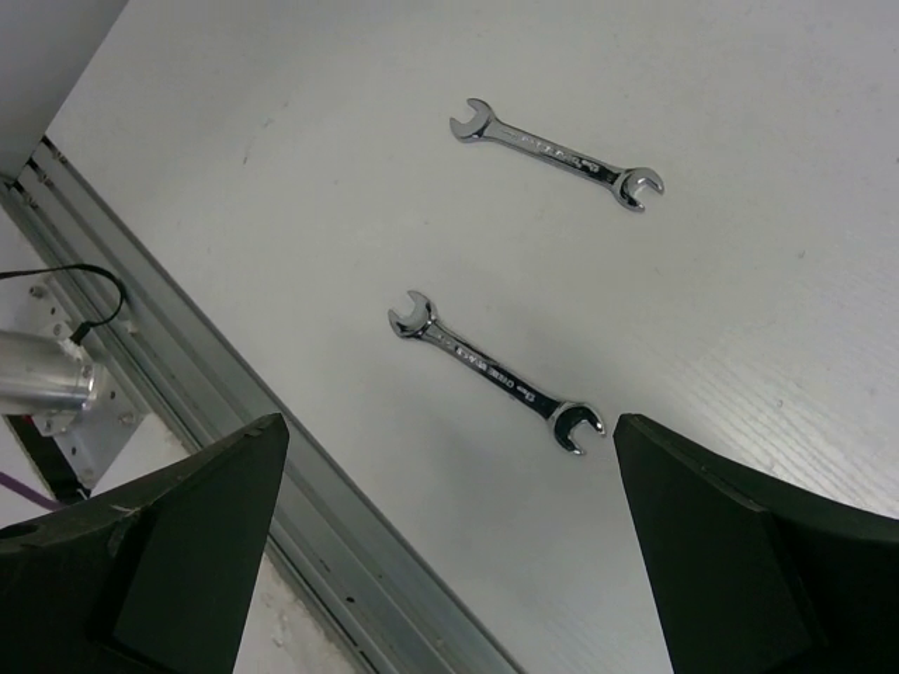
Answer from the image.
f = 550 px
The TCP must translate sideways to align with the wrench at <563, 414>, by 64 mm to the right.
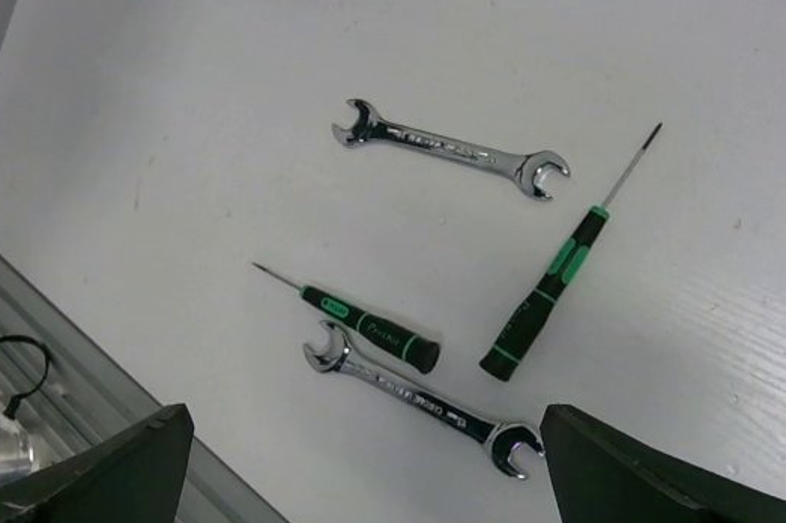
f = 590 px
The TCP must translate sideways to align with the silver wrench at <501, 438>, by 69 mm to the right.
